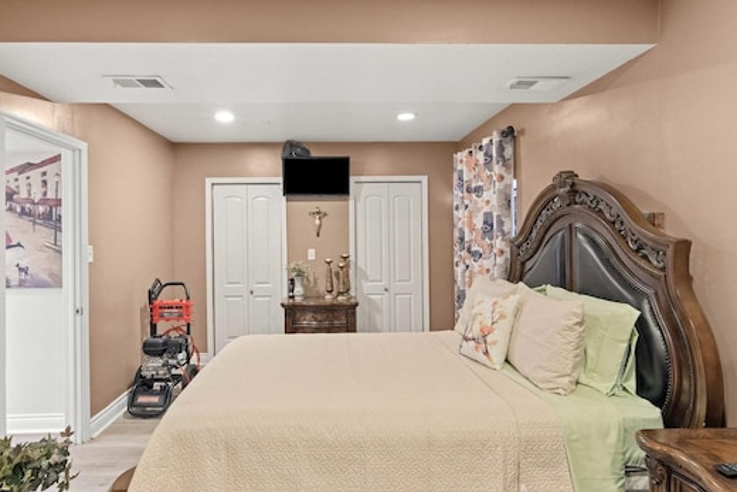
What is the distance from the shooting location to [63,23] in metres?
2.01

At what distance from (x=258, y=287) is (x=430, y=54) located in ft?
12.2

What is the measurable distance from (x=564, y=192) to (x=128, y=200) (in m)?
3.48

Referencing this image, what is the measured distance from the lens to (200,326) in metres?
5.27

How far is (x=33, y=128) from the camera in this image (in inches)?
106

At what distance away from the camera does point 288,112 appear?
4.01 m

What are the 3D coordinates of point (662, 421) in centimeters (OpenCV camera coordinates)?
(115, 69, 195)

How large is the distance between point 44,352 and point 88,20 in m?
2.64

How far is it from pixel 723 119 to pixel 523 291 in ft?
3.81

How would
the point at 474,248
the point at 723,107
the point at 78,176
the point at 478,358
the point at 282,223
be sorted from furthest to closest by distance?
the point at 282,223, the point at 474,248, the point at 78,176, the point at 478,358, the point at 723,107

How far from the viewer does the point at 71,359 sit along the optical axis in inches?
127

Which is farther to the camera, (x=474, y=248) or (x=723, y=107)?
(x=474, y=248)

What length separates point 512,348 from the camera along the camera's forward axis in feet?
7.83

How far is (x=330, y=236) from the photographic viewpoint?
210 inches

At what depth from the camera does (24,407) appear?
3484 millimetres

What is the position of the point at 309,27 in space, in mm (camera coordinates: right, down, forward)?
(-271, -999, 2111)

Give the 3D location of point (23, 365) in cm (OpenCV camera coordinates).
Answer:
(-263, 91, 348)

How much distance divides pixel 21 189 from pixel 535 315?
3.67 m

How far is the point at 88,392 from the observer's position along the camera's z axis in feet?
10.9

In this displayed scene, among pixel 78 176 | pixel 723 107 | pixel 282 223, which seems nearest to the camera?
pixel 723 107

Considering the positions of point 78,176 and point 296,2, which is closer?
point 296,2

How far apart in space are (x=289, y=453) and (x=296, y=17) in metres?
1.86
